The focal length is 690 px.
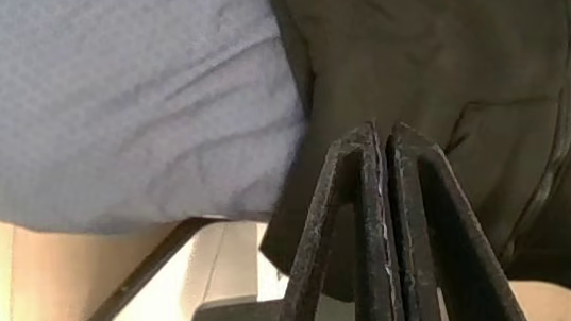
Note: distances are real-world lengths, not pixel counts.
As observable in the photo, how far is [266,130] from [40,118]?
0.144m

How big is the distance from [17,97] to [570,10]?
39.9cm

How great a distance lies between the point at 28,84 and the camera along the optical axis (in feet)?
1.357

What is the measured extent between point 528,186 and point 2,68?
396 mm

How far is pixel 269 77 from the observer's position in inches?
18.06

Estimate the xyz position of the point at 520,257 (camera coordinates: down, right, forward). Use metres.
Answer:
(0.089, 0.214, 0.621)

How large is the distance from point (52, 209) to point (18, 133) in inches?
3.28

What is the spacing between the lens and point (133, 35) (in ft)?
1.385

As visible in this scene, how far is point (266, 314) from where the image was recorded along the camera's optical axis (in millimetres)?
849

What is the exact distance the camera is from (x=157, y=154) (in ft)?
1.514

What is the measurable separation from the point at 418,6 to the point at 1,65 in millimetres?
276

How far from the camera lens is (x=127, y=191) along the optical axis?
0.485 metres

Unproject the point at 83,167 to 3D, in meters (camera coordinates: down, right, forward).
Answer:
(0.004, -0.130, 0.450)

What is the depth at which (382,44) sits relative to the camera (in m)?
0.484

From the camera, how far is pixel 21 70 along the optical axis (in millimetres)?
411

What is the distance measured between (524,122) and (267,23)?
8.57 inches

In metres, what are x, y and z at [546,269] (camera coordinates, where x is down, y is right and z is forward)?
(0.103, 0.245, 0.638)

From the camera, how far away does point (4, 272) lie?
3.292 feet
